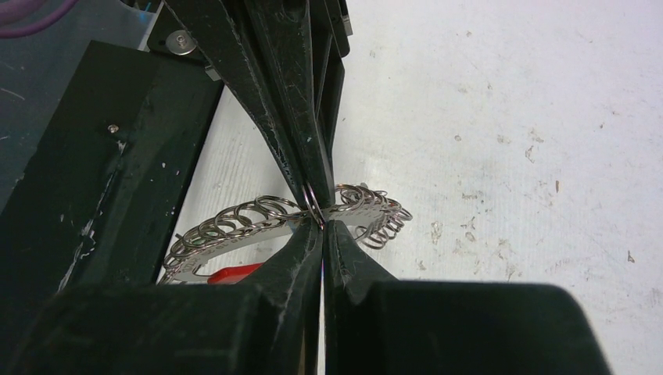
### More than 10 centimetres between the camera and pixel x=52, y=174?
yes

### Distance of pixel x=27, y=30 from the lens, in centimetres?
about 32.9 centimetres

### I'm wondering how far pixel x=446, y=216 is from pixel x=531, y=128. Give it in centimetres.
about 14.4 centimetres

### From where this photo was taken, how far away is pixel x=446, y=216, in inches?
about 12.5 inches

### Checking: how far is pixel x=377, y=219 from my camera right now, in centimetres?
about 18.8 centimetres

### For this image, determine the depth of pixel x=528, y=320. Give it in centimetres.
about 3.2 centimetres

